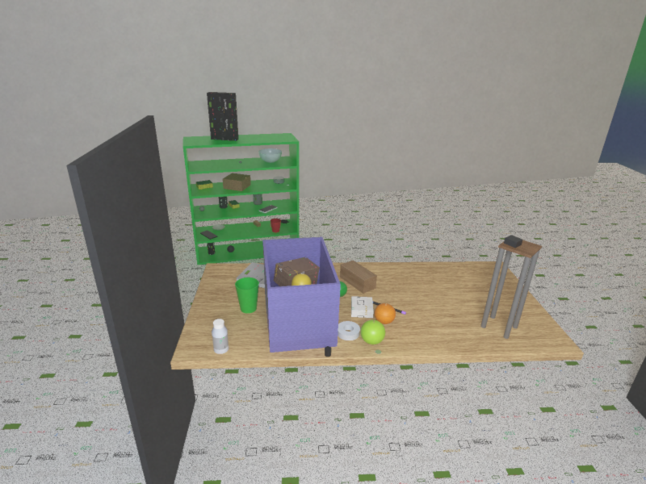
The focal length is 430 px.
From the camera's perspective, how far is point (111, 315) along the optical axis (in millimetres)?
1112

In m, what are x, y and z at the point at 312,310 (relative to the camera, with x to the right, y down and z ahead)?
(-0.028, 0.195, 1.210)

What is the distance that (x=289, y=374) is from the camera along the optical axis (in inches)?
87.28

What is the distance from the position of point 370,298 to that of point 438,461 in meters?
0.86

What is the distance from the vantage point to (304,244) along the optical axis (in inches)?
56.69

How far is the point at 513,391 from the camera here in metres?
2.15

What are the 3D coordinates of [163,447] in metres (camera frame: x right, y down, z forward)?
(-0.574, 0.740, 1.545)

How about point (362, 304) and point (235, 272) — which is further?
point (235, 272)

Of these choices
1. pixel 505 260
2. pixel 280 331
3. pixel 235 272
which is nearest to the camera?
pixel 280 331

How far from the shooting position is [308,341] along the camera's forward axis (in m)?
1.26

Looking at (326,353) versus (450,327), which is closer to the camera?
(326,353)

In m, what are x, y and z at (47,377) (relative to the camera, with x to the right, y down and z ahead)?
(-1.385, 0.683, 2.153)

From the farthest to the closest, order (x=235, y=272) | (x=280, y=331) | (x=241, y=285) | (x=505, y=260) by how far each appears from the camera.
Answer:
(x=235, y=272)
(x=241, y=285)
(x=505, y=260)
(x=280, y=331)

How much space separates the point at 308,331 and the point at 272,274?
0.30 meters

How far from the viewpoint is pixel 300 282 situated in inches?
48.93

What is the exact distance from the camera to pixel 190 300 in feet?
9.14

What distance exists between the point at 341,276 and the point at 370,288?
0.420 feet

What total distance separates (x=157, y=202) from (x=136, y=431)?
0.74m

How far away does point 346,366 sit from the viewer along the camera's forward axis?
2280 millimetres

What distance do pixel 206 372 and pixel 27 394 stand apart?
830mm

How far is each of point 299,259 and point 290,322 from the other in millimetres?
260

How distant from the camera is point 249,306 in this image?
1405 mm
